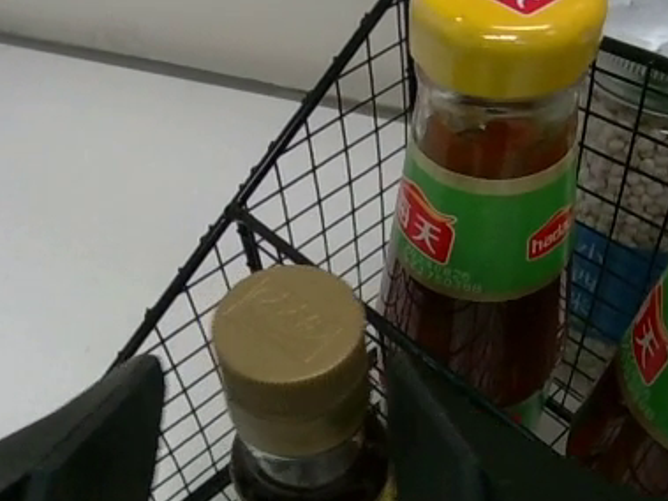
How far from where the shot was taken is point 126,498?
0.12 metres

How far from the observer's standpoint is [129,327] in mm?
377

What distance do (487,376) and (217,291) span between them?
24.1cm

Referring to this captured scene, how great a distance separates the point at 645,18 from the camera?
0.593 feet

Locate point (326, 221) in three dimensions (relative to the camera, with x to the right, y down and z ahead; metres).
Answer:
(-0.005, -0.017, 0.416)

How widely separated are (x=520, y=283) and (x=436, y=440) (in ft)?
0.20

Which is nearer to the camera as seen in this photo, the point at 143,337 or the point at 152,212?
the point at 143,337

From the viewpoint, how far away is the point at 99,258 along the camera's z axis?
418 mm

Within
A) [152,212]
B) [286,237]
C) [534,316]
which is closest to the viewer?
[534,316]

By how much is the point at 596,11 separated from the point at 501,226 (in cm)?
4.3

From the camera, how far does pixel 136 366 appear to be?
0.13 metres

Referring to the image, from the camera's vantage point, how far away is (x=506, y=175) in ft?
0.43

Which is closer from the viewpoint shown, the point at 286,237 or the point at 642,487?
the point at 642,487

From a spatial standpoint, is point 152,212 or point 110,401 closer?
point 110,401

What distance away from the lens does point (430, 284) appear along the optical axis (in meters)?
0.16

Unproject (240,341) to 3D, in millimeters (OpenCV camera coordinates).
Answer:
(-16, 16, 119)

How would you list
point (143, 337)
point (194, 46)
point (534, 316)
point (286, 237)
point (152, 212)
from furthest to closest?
1. point (194, 46)
2. point (152, 212)
3. point (286, 237)
4. point (143, 337)
5. point (534, 316)

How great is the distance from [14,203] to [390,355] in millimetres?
401

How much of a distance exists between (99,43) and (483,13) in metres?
0.57

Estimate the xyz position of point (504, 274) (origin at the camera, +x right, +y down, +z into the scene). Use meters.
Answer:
(0.036, 0.005, 0.148)

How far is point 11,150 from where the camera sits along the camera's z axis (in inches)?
20.24

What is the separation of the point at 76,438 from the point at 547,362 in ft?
0.39

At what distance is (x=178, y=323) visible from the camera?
375 mm
